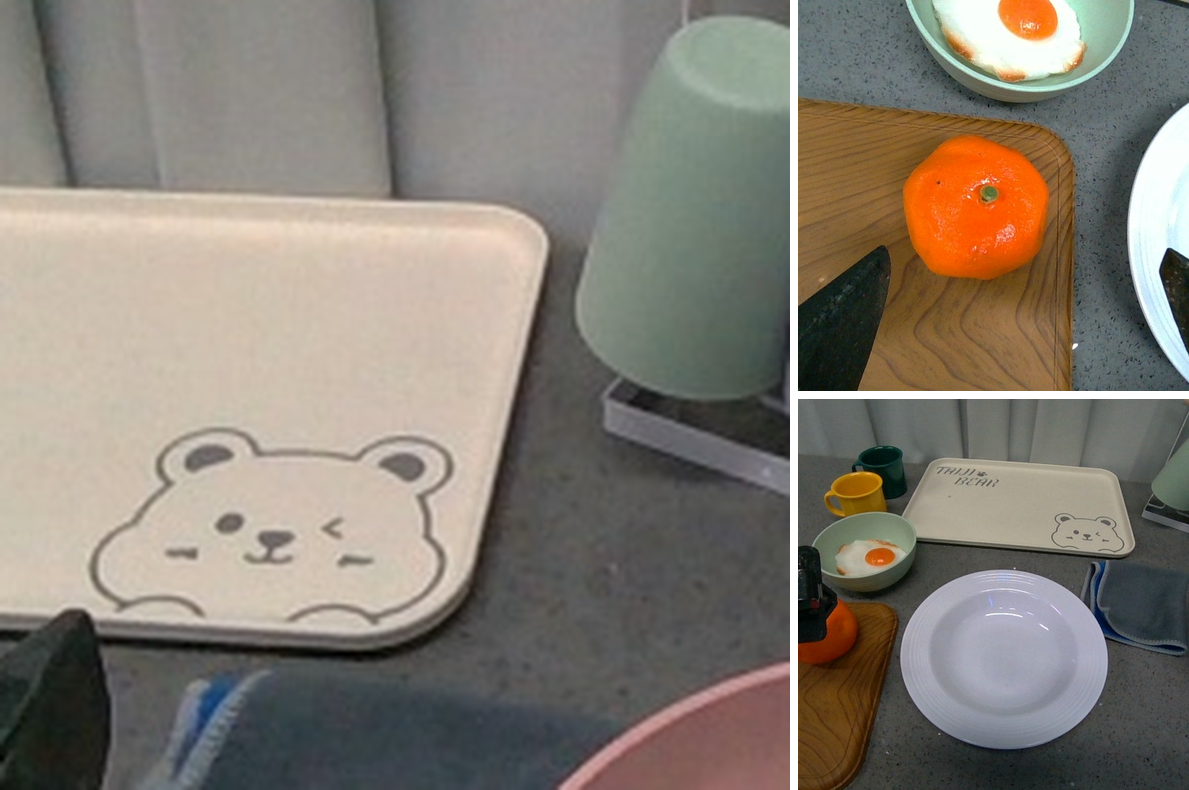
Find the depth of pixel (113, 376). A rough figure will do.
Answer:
Approx. 0.65 metres.
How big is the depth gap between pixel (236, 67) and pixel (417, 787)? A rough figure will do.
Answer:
Approx. 0.25 metres.
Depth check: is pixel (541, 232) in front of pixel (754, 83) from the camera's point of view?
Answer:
No.
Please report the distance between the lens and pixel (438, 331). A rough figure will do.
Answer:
Approx. 0.66 metres.
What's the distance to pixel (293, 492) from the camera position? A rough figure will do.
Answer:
Approx. 0.58 metres.
